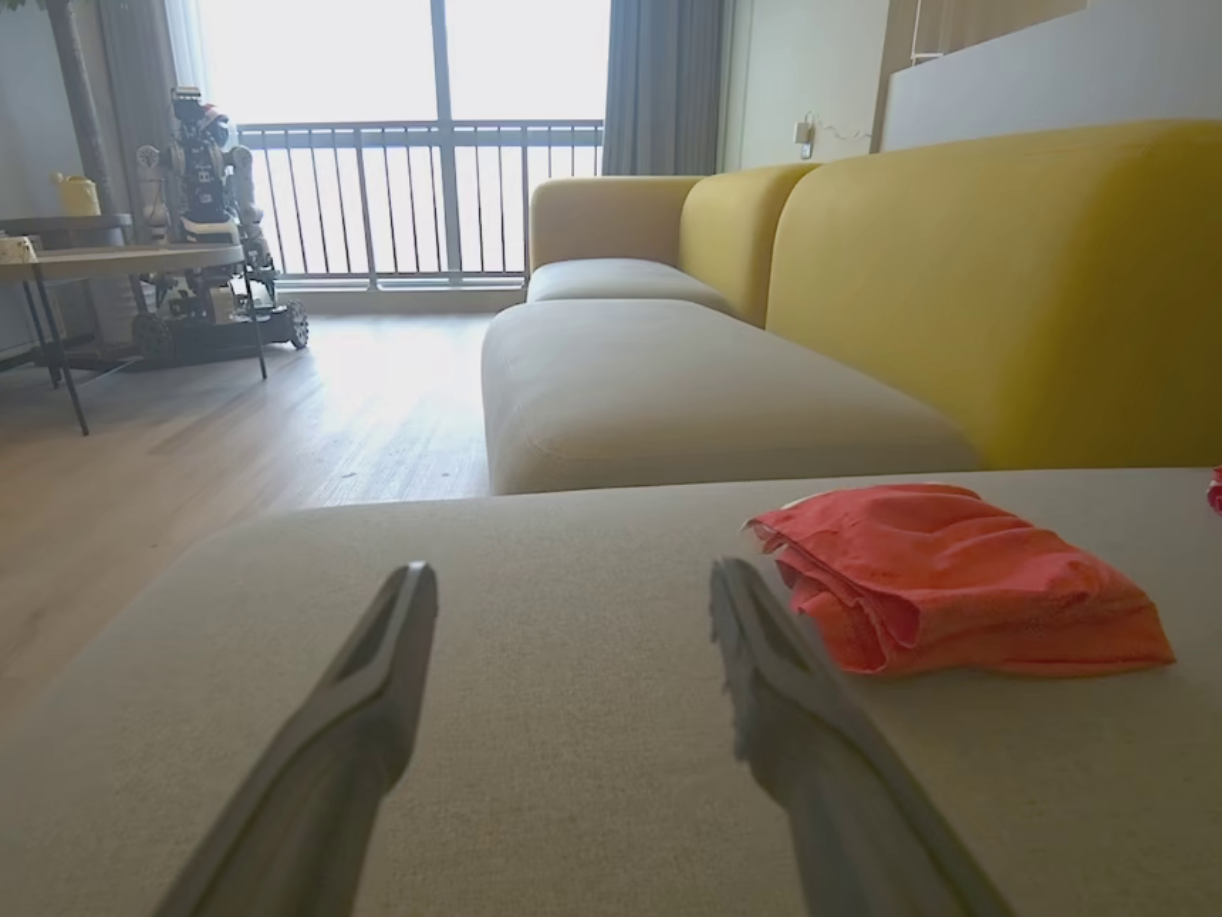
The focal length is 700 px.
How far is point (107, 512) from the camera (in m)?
1.48
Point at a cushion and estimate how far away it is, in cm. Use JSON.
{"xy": [608, 276], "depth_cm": 213.4}
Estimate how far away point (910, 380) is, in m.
1.05
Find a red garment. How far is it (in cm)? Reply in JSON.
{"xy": [938, 586], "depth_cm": 31.4}
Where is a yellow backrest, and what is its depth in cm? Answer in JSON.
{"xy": [1083, 280], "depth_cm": 73.2}
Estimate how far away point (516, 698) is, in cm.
32.4
